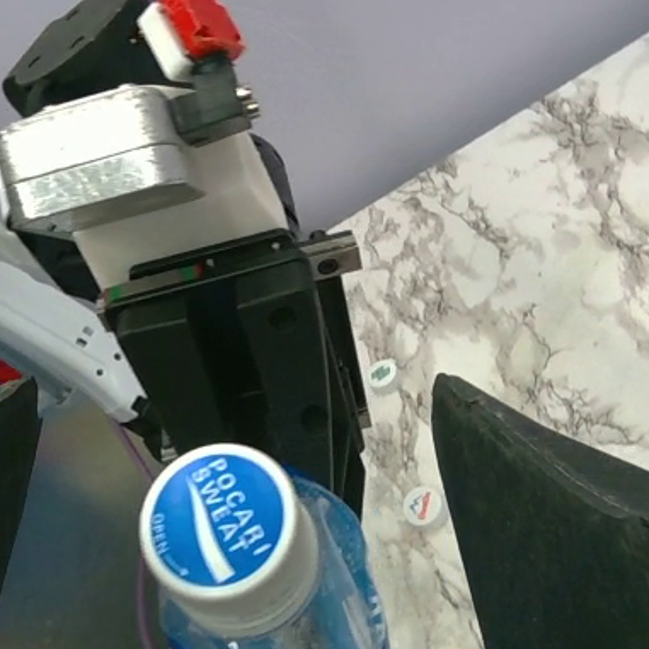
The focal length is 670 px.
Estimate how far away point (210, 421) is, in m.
0.194
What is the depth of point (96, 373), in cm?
50.8
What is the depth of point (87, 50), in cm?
21.4
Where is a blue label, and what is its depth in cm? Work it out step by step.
Location: (217, 513)
Edge pixels: (217, 455), (217, 585)
Apparent size = 585 - 455 = 130 px
Physical size ≈ 2.3 cm
Depth = focal length · physical size / apparent size = 670 · 2.3 / 130 = 11.9 cm
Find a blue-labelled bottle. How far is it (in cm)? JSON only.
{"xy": [256, 554], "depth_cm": 11.7}
